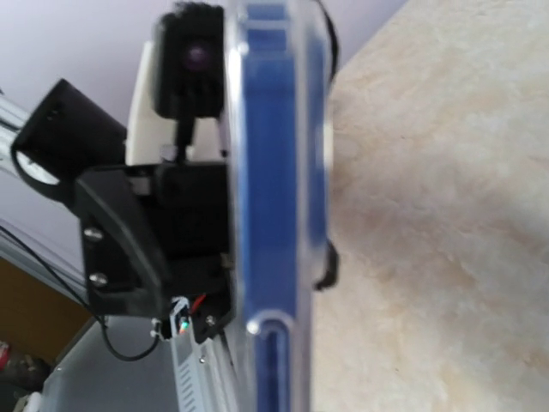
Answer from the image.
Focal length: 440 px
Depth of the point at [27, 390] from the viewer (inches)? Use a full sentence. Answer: The point at [27, 390] has a depth from the camera of 31.6 inches.
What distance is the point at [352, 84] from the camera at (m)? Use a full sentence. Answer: The point at [352, 84] lies at roughly 0.624 meters from the camera.
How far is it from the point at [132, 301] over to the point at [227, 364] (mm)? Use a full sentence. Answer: Going straight from the point at [132, 301] to the point at [227, 364] covers 311 millimeters.
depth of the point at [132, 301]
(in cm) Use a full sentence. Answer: From where the picture was taken, the point at [132, 301] is about 16.4 centimeters away.
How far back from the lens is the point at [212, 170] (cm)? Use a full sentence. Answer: The range from the camera to the point at [212, 170] is 21.4 centimeters.
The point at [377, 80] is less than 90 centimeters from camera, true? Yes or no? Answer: Yes
